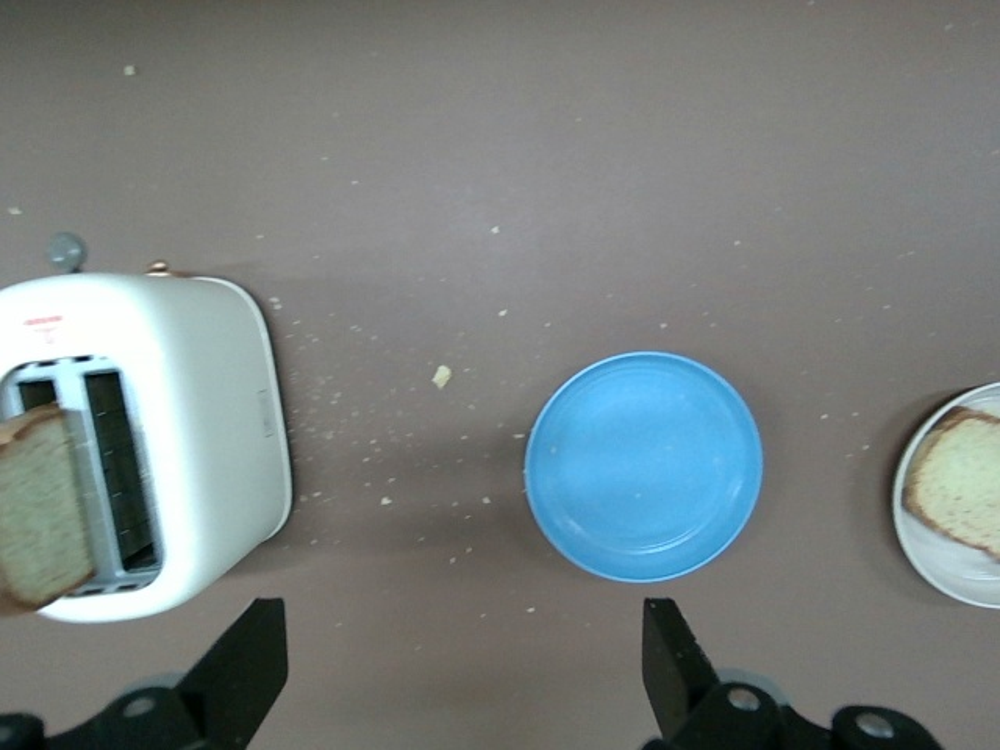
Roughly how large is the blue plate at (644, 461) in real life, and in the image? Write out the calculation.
Real size ≈ 19.9 cm
Edges: (560, 551), (727, 384)
Apparent size = √((727 - 560)² + (551 - 384)²) = 236 px
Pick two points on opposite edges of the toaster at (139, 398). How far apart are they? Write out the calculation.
Real size ≈ 21.0 cm
Edges: (119, 274), (173, 604)
Apparent size = √((173 - 119)² + (604 - 274)²) = 334 px
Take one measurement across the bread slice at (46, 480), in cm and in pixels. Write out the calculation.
Real size ≈ 11.6 cm
Edges: (46, 405), (46, 603)
Apparent size = 603 - 405 = 198 px
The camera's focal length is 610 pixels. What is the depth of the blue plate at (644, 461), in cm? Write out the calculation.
Distance from the camera = focal length · real size / apparent size = 610 · 19.9 / 236 = 51.4 cm
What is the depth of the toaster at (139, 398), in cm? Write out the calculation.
Distance from the camera = focal length · real size / apparent size = 610 · 21.0 / 334 = 38.4 cm
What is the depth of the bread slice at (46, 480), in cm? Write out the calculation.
Distance from the camera = focal length · real size / apparent size = 610 · 11.6 / 198 = 35.7 cm
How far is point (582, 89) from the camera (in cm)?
49.6
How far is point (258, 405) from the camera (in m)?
0.478
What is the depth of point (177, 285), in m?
0.413
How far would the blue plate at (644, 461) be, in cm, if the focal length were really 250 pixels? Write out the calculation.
Distance from the camera = focal length · real size / apparent size = 250 · 19.9 / 236 = 21.1 cm
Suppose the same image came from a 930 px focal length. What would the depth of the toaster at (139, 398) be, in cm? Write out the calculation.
Distance from the camera = focal length · real size / apparent size = 930 · 21.0 / 334 = 58.5 cm
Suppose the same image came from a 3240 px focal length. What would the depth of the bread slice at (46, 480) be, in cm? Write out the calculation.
Distance from the camera = focal length · real size / apparent size = 3240 · 11.6 / 198 = 189.8 cm
